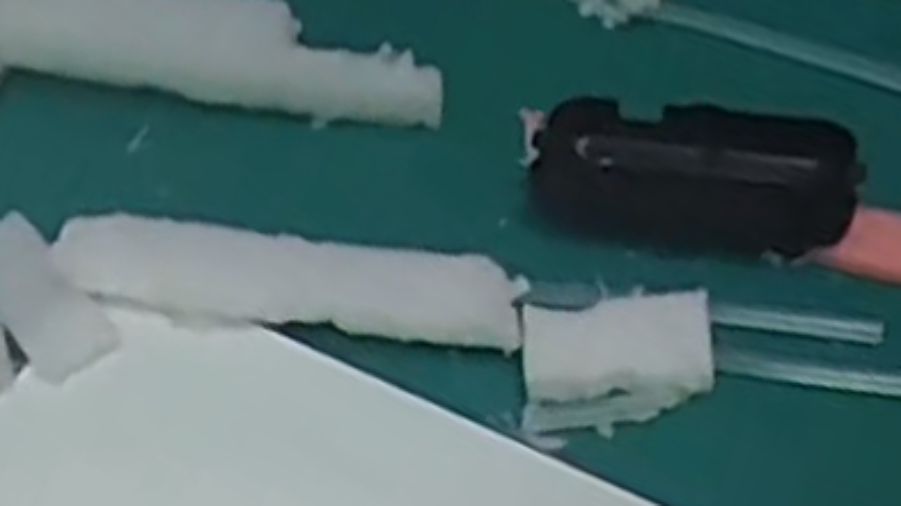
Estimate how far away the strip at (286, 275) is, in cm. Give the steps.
Edges: (51, 255), (515, 309)
Real size ≈ 15.4 cm
Size in the image = √((515 - 51)² + (309 - 255)²) = 467 px
Focal length ≈ 1540 px
Depth = focal length · real size / size in the image = 1540 · 15.4 / 467 = 50.8 cm
